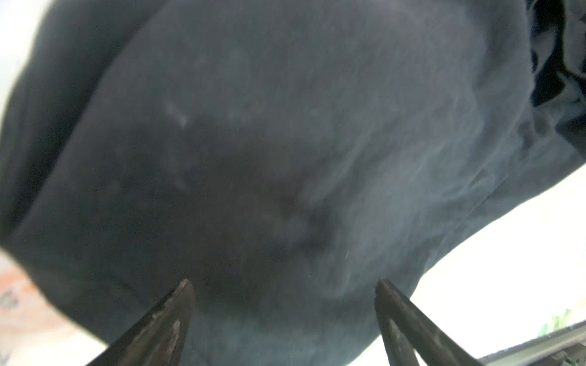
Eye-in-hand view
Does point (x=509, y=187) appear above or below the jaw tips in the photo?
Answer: above
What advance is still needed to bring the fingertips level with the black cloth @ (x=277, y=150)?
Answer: 48 millimeters
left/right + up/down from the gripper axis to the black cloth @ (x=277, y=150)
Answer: 3 millimeters to the left, 48 millimeters up
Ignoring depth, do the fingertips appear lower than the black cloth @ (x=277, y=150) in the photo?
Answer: yes
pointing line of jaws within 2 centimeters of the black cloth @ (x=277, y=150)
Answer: no
